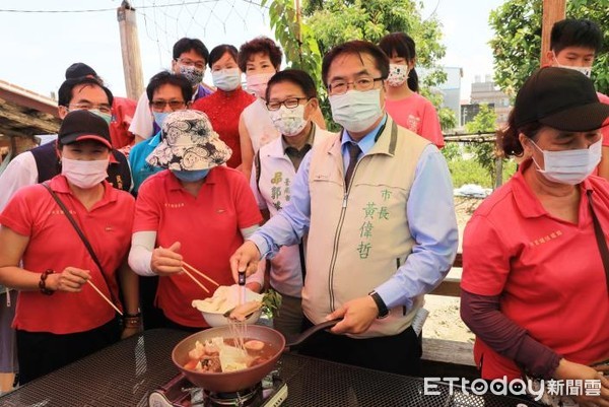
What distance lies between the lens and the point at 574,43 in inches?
116

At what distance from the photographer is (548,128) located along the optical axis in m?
1.73

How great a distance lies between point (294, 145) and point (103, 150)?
1.12 m

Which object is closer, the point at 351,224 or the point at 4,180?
the point at 351,224

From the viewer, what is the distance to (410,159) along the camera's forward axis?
2023 millimetres

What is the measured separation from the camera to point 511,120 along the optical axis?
6.32ft

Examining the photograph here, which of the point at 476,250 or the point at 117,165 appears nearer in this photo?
the point at 476,250

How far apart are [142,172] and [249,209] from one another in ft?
3.57

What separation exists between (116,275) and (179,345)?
3.66 ft

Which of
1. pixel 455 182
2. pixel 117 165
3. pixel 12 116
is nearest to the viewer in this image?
pixel 117 165

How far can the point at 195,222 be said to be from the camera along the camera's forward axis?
2396 mm

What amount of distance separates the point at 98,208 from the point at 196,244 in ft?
1.83

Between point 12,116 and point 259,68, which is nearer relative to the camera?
point 259,68

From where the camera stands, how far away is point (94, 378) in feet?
6.27

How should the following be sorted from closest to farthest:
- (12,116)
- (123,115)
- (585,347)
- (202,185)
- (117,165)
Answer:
(585,347)
(202,185)
(117,165)
(123,115)
(12,116)

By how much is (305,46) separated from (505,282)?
3177 millimetres

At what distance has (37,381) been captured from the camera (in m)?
1.90

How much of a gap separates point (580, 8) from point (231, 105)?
646 centimetres

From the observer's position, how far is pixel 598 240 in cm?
171

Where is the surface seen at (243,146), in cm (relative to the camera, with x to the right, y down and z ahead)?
(-48, -44, 350)

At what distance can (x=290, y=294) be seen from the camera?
273cm

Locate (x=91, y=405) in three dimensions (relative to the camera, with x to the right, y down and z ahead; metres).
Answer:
(-0.81, 0.77, 1.71)

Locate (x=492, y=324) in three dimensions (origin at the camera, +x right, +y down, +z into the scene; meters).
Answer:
(0.75, 0.48, 1.80)
